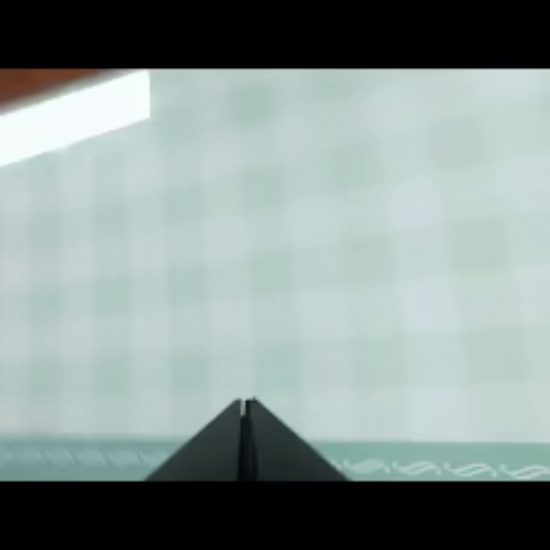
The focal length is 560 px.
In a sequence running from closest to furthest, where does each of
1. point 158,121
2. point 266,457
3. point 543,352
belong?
point 266,457 < point 543,352 < point 158,121

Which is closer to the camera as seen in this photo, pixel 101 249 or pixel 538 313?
pixel 538 313

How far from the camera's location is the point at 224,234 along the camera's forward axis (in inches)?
19.25

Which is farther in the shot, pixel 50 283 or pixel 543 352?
pixel 50 283

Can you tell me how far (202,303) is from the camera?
49.0 centimetres

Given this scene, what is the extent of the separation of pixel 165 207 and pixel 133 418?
0.637 ft

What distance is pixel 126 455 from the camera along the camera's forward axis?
0.504 m

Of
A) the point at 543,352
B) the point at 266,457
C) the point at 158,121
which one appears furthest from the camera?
the point at 158,121

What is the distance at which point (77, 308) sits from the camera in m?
0.543

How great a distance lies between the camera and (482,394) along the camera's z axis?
0.393 meters

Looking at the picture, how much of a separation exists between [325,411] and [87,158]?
1.112ft

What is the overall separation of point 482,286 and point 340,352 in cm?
11.3

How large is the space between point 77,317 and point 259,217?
0.670ft

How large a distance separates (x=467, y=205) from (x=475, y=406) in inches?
5.70

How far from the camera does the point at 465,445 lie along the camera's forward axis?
394 mm

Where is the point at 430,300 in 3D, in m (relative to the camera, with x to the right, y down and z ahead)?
(0.142, -0.004, 0.415)

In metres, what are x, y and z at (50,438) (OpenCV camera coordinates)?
(-0.182, 0.128, 0.543)

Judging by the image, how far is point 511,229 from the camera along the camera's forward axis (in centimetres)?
39.7

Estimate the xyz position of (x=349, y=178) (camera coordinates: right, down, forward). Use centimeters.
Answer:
(8.8, -10.2, 44.8)

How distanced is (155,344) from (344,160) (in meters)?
0.226

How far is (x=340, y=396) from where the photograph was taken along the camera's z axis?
0.433m

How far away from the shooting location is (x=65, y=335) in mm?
548

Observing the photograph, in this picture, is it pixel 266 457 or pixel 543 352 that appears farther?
pixel 543 352
